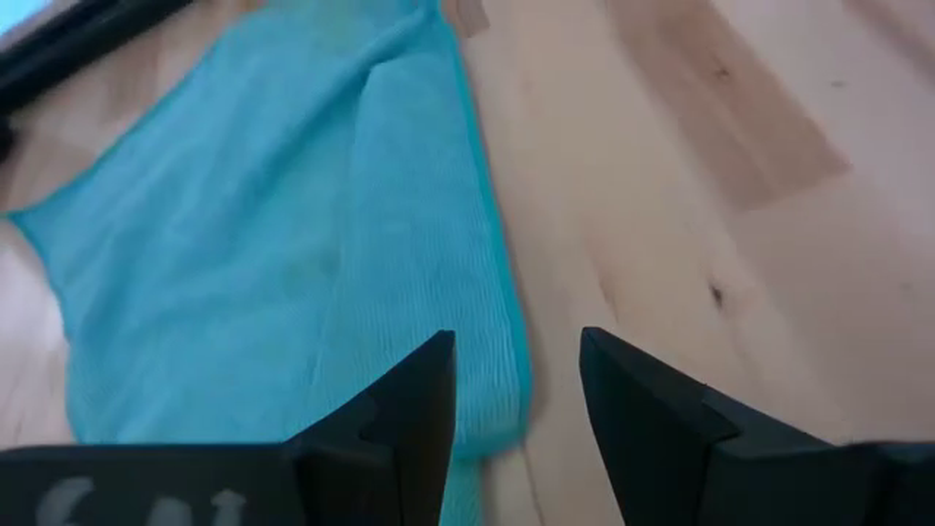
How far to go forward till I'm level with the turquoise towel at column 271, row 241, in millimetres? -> 132mm
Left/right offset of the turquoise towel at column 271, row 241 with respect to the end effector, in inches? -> Left: 4.4in
